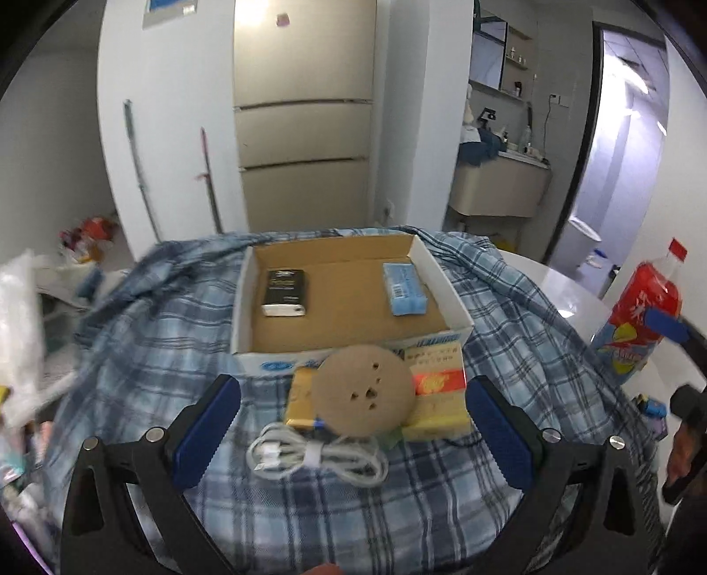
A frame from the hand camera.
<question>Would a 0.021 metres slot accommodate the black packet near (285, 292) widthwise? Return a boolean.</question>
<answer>False</answer>
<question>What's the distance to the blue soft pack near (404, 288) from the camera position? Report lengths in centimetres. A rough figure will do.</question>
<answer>Roughly 33 centimetres.</answer>
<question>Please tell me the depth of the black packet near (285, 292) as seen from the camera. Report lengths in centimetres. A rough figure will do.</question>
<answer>Roughly 32 centimetres.</answer>
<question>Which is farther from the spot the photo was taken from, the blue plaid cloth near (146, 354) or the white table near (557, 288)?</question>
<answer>The white table.</answer>
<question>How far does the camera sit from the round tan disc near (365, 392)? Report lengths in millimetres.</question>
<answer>Roughly 203 millimetres.</answer>
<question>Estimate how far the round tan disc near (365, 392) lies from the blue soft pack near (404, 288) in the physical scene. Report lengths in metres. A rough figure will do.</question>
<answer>Roughly 0.16 metres.</answer>
